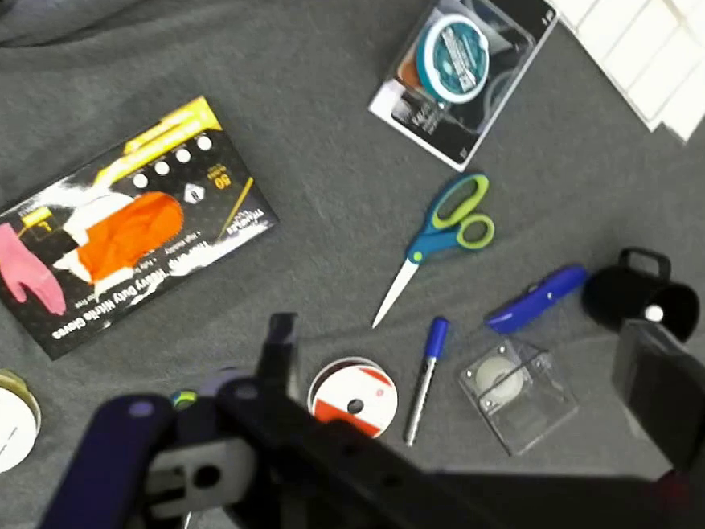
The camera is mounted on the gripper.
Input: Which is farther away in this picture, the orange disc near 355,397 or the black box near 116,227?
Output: the orange disc
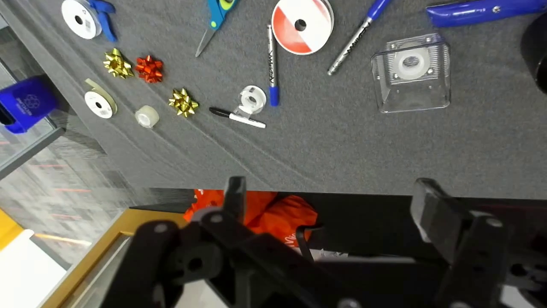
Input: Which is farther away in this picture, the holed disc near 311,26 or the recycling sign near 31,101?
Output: the recycling sign
